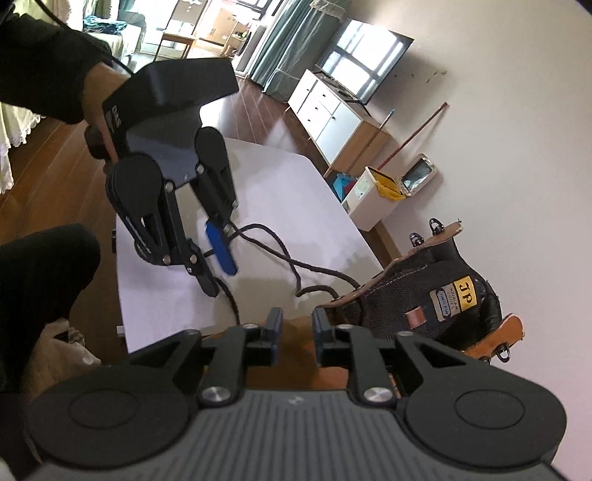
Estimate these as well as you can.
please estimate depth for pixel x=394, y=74 1.817 m
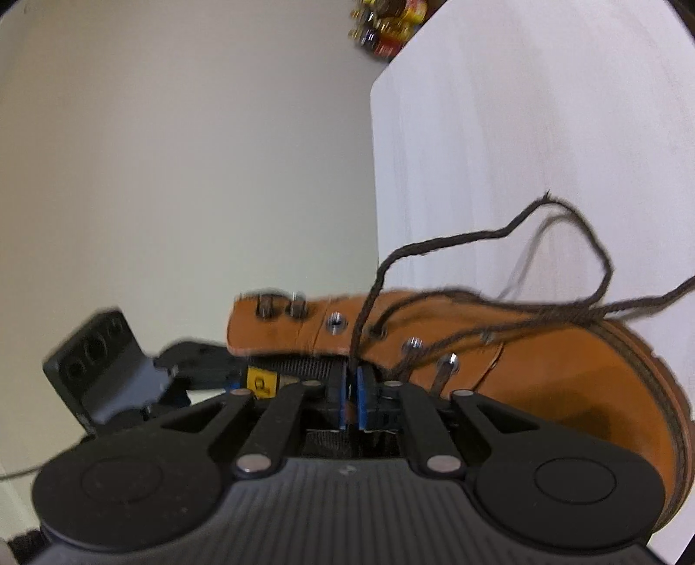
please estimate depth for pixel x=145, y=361 0.189 m
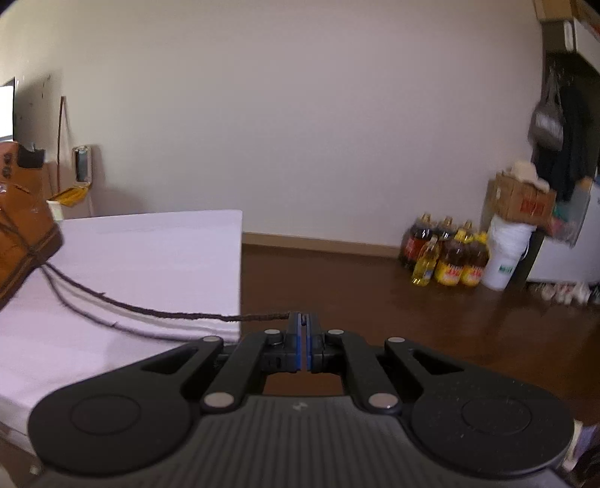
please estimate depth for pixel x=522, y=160 1.253 m
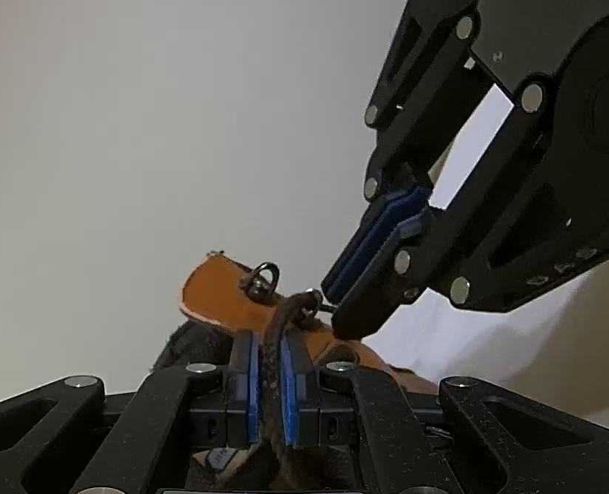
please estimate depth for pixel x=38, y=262 1.354 m
